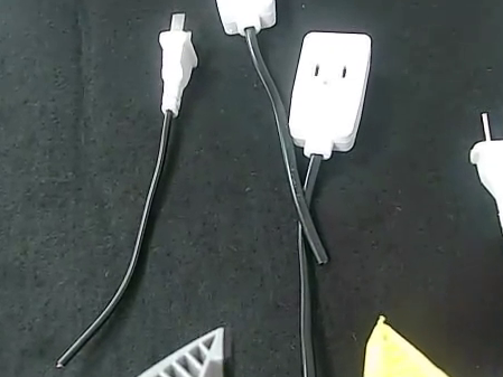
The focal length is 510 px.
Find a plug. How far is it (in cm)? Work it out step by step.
Pixel: (335, 60)
Endpoints: (318, 153), (338, 34)
Apparent size = √((338 − 318)² + (153 − 34)²) = 121 px
Actual size ≈ 5.3 cm
Distance from the camera = focal length × actual size / apparent size = 510 × 5.3 / 121 = 22.3 cm
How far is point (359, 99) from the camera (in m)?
0.22
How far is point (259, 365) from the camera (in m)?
0.20
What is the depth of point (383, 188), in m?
0.22
